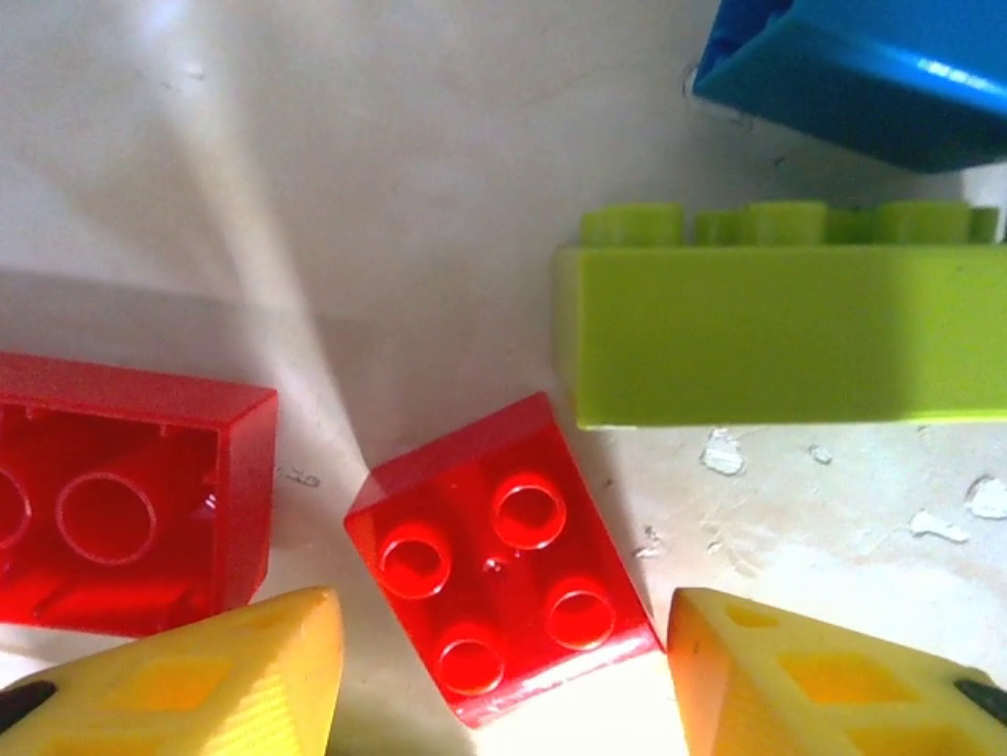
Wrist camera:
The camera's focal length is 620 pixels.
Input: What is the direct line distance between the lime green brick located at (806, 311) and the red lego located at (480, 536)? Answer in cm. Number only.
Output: 4.9
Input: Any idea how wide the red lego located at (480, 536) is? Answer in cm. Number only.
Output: 3.1
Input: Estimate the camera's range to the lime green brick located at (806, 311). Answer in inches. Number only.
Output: 2.5
